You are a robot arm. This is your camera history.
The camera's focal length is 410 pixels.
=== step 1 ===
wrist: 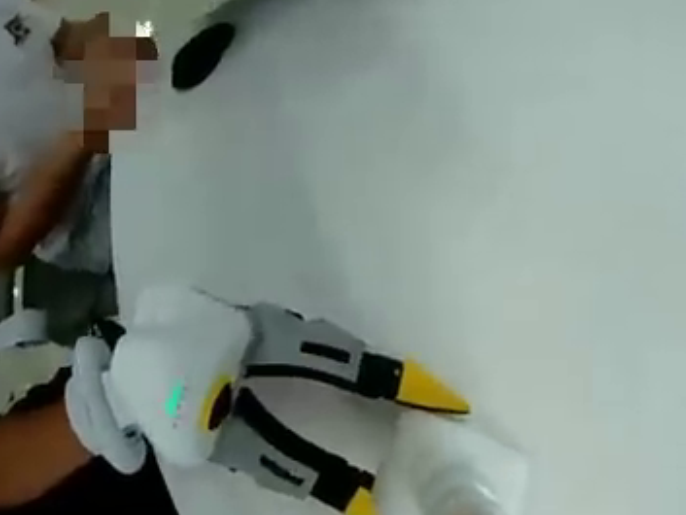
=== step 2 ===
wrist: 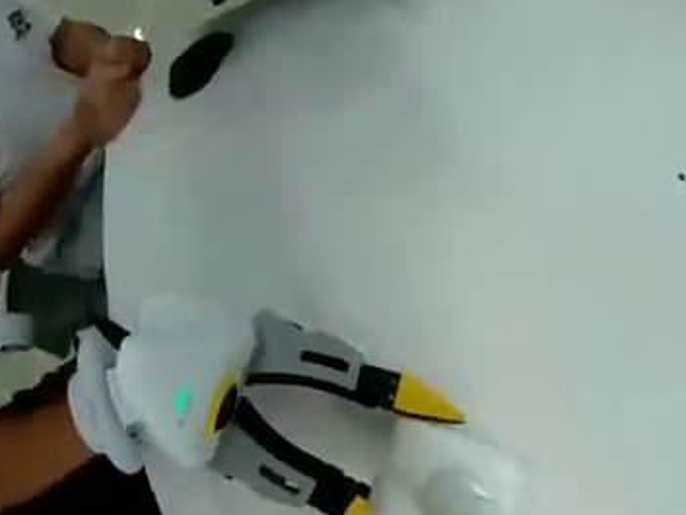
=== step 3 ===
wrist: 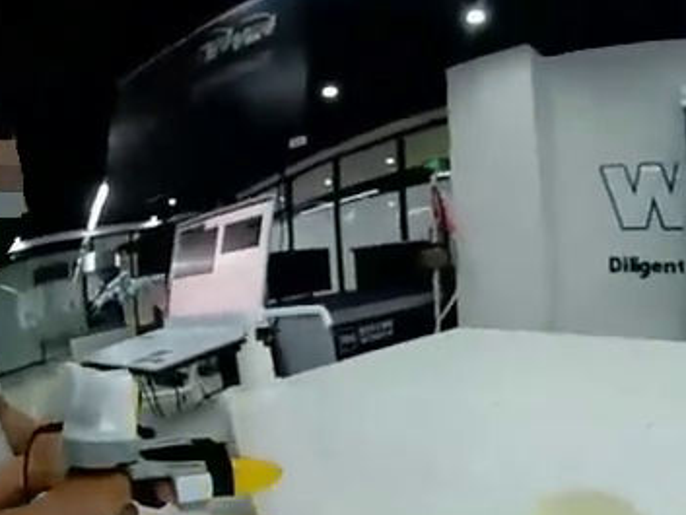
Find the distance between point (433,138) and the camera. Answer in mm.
3815
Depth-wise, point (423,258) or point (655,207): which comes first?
point (655,207)
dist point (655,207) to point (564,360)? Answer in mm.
2306
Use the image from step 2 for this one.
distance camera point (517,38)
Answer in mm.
399
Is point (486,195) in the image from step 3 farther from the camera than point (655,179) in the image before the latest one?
Yes
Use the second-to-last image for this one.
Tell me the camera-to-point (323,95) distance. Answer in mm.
404
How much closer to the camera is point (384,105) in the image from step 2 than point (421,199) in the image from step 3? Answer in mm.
3586
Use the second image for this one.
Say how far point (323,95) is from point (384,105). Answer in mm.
65
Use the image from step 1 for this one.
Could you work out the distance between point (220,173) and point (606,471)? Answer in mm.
425
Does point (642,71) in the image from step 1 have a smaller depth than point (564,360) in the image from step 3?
Yes
